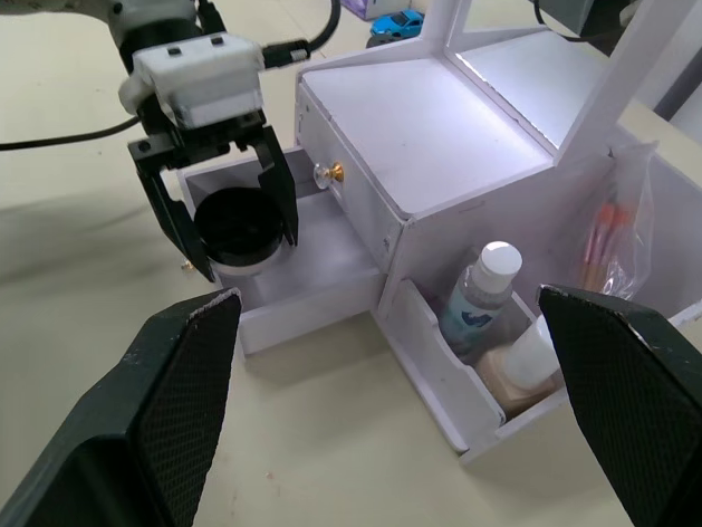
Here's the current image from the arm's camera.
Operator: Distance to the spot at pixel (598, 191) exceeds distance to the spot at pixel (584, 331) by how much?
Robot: 236 mm
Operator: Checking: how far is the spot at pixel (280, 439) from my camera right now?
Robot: 280 mm
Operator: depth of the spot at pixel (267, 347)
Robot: 310 mm
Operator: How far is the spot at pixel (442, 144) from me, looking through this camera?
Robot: 291 mm
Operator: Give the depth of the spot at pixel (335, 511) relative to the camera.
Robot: 260 mm
